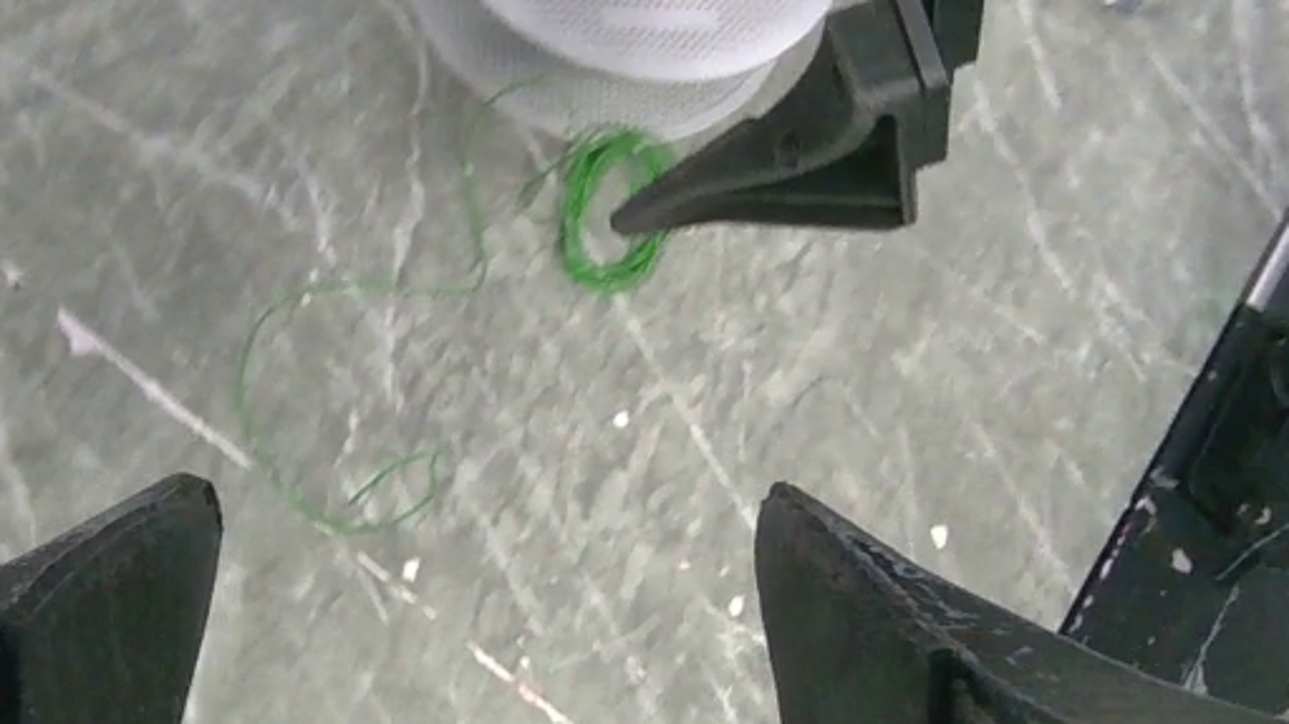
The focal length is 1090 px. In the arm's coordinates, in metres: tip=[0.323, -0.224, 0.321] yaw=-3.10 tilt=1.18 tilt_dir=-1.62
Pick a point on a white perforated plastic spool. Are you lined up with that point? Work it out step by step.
White perforated plastic spool: at (697, 3)
Where the gripper would land if lowered vertically: (354, 618)
Error right in the image ≈ 0.126 m
Error up in the image ≈ 0.252 m
Image right, in the arm's axes = (cos(yaw), sin(yaw)) = (cos(-3.10), sin(-3.10)) = (-0.999, -0.042)
Image up, in the arm's axes = (-sin(yaw), cos(yaw)) = (0.042, -0.999)
Move = error right × image right + error up × image up = 0.126 × (-0.999, -0.042) + 0.252 × (0.042, -0.999) = (-0.115, -0.257) m
Target = tip + move = (0.323, -0.224) + (-0.115, -0.257) = (0.208, -0.481) m
Distance to move = √((-0.115)² + (-0.257)²) = 0.282 m
Lined up (within 0.02 m)? 0.282 ≥ 0.02, so no
